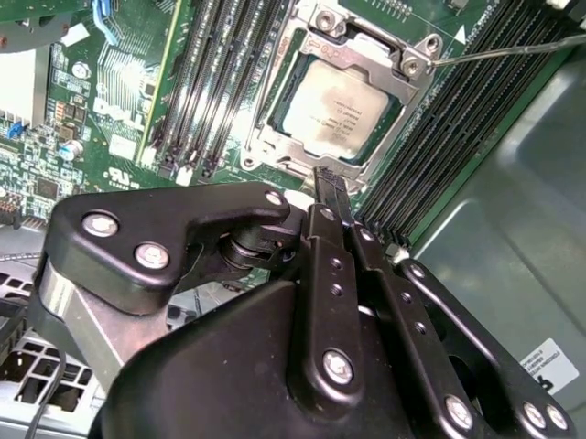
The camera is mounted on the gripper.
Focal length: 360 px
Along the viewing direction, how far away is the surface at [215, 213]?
~9.5 cm.
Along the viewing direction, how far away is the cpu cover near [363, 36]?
~15.9 cm.
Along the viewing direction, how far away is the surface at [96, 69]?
~17.6 cm.
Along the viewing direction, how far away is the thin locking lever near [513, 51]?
~12.8 cm.
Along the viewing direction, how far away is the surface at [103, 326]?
~6.6 cm.
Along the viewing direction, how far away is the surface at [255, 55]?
~17.1 cm.
